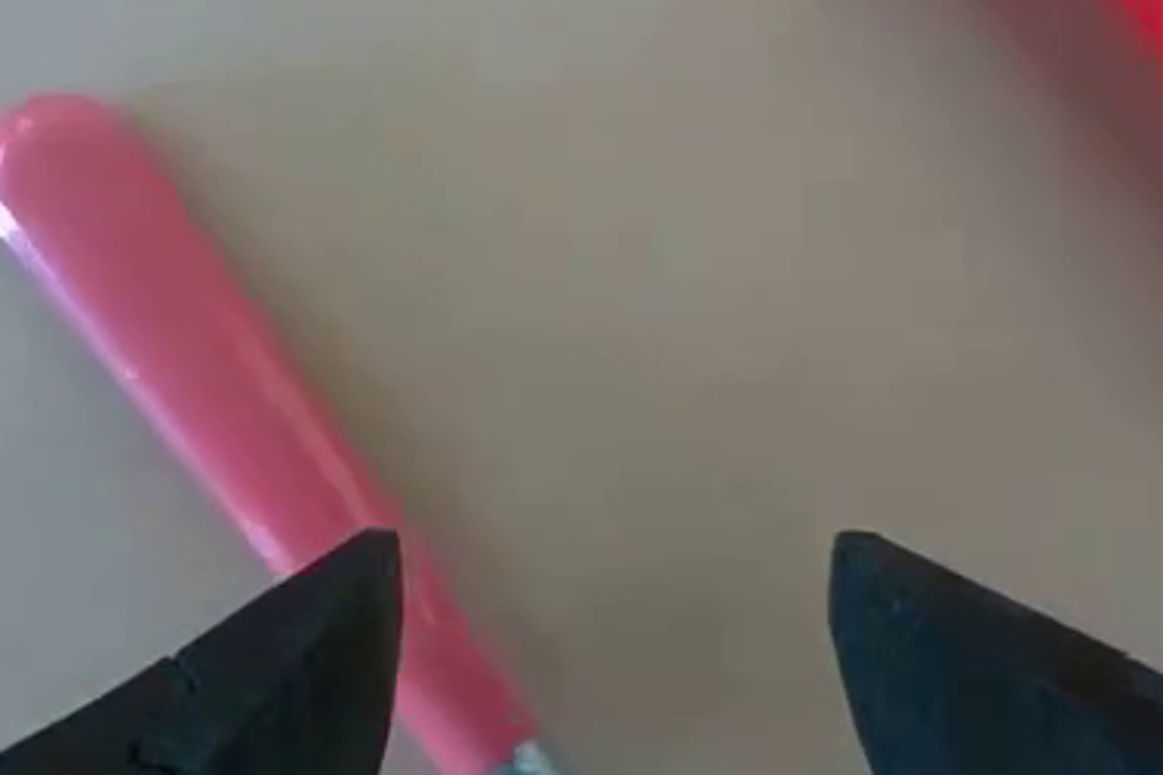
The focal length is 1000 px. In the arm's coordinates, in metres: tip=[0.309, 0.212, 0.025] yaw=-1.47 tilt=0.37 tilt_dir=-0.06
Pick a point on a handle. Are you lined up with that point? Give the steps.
Handle: pixel (429, 668)
Spot straight below the gripper: (593, 543)
Error right in the image ≈ -0.022 m
Error up in the image ≈ -0.015 m
Image right, in the arm's axes = (cos(yaw), sin(yaw)) = (cos(-1.47), sin(-1.47)) = (0.101, -0.995)
Image up, in the arm's axes = (-sin(yaw), cos(yaw)) = (0.995, 0.101)
Move = error right × image right + error up × image up = -0.022 × (0.101, -0.995) + (-0.015) × (0.995, 0.101) = (-0.017, 0.020) m
Target = tip + move = (0.309, 0.212) + (-0.017, 0.020) = (0.292, 0.232) m
Length of the move = √((-0.017)² + 0.020²) = 0.026 m
Lined up (within 0.02 m)? 0.026 ≥ 0.02, so no
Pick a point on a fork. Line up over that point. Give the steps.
Fork: pixel (195, 422)
Spot straight below the gripper: (593, 543)
Error right in the image ≈ -0.051 m
Error up in the image ≈ 0.016 m
Image right, in the arm's axes = (cos(yaw), sin(yaw)) = (cos(-1.47), sin(-1.47)) = (0.101, -0.995)
Image up, in the arm's axes = (-sin(yaw), cos(yaw)) = (0.995, 0.101)
Move = error right × image right + error up × image up = -0.051 × (0.101, -0.995) + 0.016 × (0.995, 0.101) = (0.011, 0.052) m
Target = tip + move = (0.309, 0.212) + (0.011, 0.052) = (0.320, 0.264) m
Length of the move = √(0.011² + 0.052²) = 0.053 m
Lined up to begin with (within 0.02 m)? 0.053 ≥ 0.02, so no
